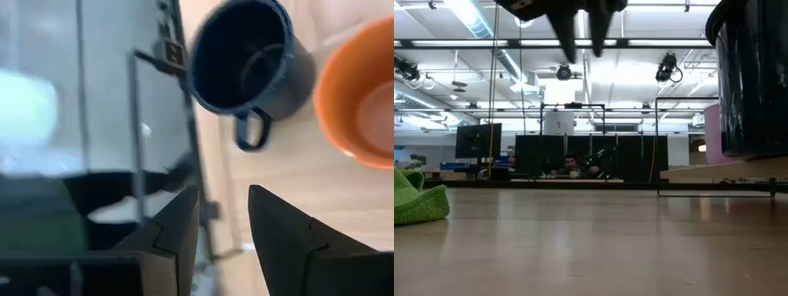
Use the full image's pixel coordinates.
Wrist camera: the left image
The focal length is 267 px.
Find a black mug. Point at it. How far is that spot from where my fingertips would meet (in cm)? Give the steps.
Where the fingertips would meet: pixel (227, 195), depth ≈ 10.9 cm
Black mug: pixel (250, 61), depth ≈ 29.2 cm
Forward = object depth - fingertip depth = 29.2 - 10.9 = 18.3 cm
Right of the fingertips ≈ 4.2 cm
Down from the fingertips ≈ -11.7 cm
Total distance = √(forward² + right² + down²) = √(18.3² + 4.2² + (-11.7)²) = 22.1 cm
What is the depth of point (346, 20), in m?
0.288
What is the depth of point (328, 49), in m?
0.259
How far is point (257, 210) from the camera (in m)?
0.097
